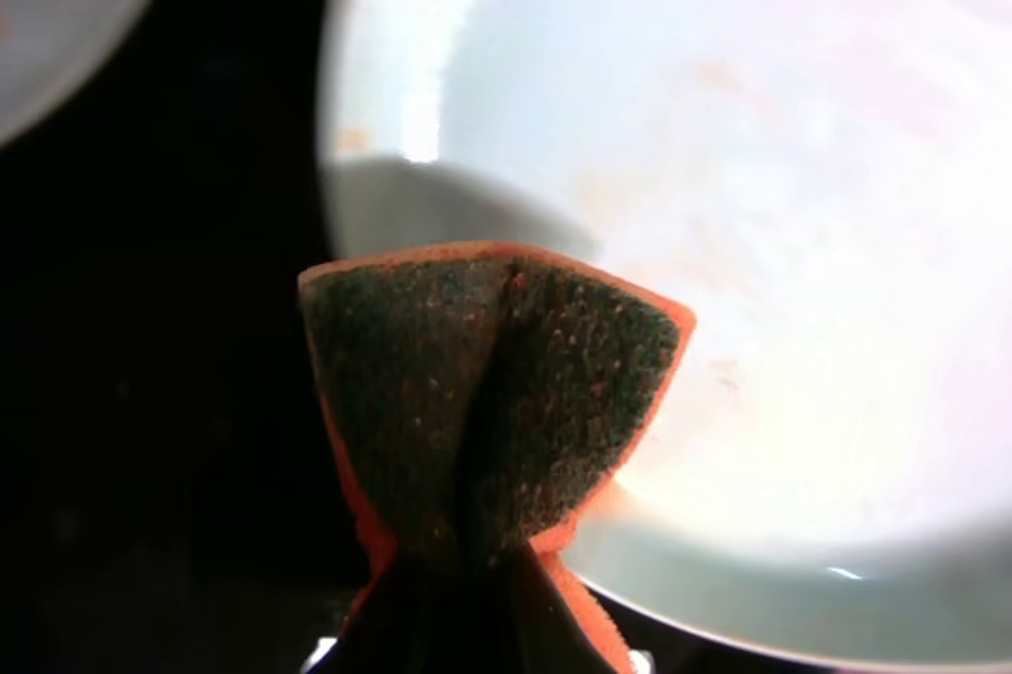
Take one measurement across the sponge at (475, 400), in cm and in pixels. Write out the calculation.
Physical span ≈ 4.6 cm
Endpoints: (437, 581), (509, 244)
Span in the image = √((509 − 437)² + (581 − 244)²) = 345 px
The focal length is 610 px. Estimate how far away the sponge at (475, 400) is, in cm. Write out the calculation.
Depth = focal length × physical span ÷ span in the image = 610 × 4.6 ÷ 345 = 8.1 cm
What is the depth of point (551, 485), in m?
0.081
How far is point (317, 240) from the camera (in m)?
0.139
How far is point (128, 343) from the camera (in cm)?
12.8
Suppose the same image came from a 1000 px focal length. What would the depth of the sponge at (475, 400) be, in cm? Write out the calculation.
Depth = focal length × physical span ÷ span in the image = 1000 × 4.6 ÷ 345 = 13.3 cm
